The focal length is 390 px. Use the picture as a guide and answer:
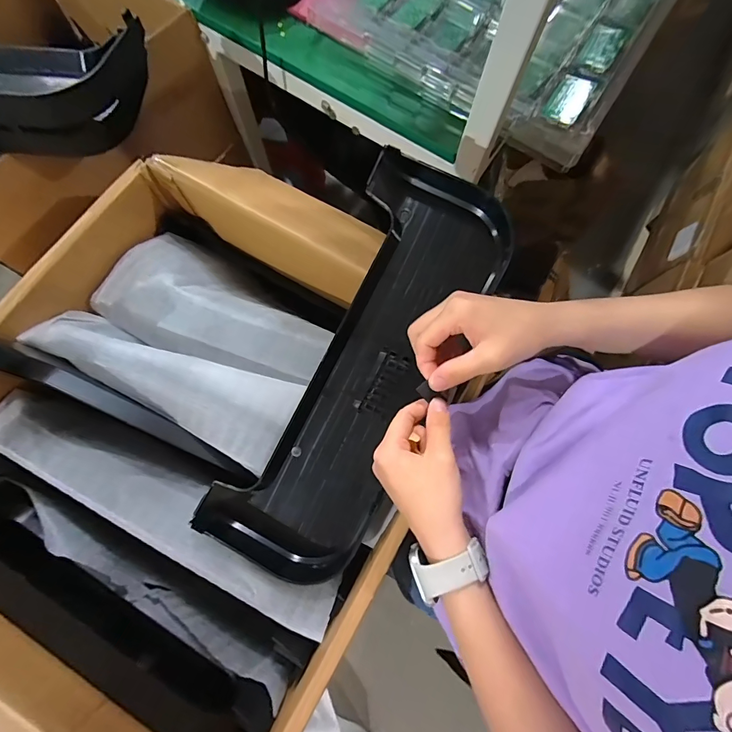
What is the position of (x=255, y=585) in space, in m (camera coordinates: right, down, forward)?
(-0.129, 0.256, 0.457)

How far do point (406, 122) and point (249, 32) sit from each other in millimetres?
288

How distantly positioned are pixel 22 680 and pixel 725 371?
63.6 centimetres

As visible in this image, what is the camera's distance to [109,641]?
17.03 inches

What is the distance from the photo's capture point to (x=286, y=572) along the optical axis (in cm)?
44.6

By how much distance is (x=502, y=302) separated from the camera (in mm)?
314

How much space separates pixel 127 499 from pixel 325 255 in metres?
0.386

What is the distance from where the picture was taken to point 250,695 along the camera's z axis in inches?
17.54

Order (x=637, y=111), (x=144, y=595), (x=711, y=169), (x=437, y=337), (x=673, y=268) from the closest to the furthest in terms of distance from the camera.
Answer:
(x=437, y=337) → (x=144, y=595) → (x=673, y=268) → (x=711, y=169) → (x=637, y=111)

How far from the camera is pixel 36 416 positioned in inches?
19.94

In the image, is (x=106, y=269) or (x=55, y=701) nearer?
(x=55, y=701)

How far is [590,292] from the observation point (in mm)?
1419

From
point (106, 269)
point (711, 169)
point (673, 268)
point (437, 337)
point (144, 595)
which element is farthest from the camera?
point (711, 169)

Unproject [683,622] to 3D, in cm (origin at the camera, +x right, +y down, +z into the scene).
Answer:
(13.4, 10.8, 16.4)

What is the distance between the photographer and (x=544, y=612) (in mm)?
227

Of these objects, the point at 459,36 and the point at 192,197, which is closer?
the point at 192,197

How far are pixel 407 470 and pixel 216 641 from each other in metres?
0.390

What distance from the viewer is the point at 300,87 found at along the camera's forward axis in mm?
655

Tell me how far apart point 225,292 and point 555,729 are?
0.587 meters

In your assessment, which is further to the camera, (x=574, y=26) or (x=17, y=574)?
(x=574, y=26)

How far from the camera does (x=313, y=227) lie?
535 millimetres

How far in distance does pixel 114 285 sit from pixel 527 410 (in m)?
0.550

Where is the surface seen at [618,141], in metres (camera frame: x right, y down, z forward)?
(0.964, -0.857, 1.491)
